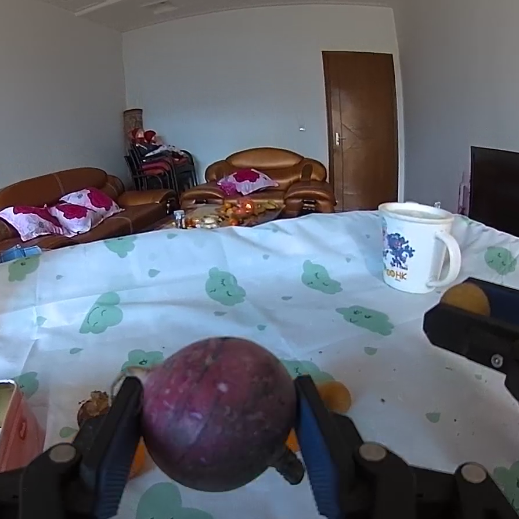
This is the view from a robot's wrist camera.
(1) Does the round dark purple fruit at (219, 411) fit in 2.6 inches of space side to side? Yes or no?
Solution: yes
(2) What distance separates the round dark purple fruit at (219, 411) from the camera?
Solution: 8.9 centimeters
